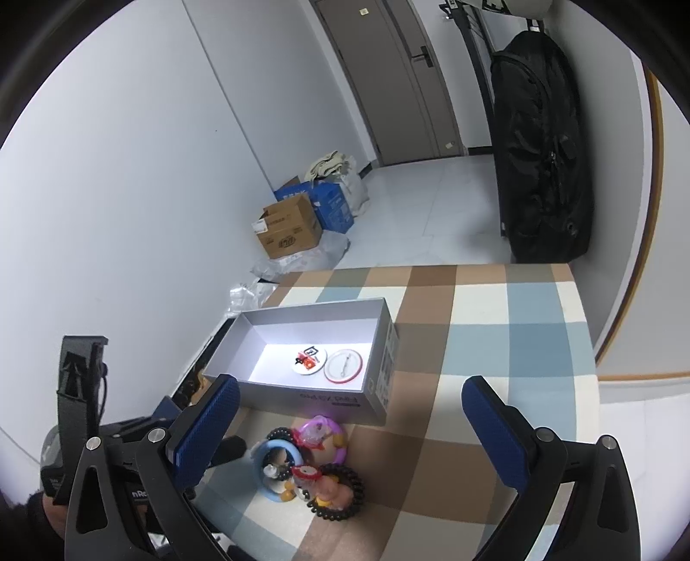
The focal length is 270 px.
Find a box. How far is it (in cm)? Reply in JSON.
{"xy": [288, 226], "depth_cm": 113.8}
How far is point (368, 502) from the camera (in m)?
0.16
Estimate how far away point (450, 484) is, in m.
0.15
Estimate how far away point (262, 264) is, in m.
1.23
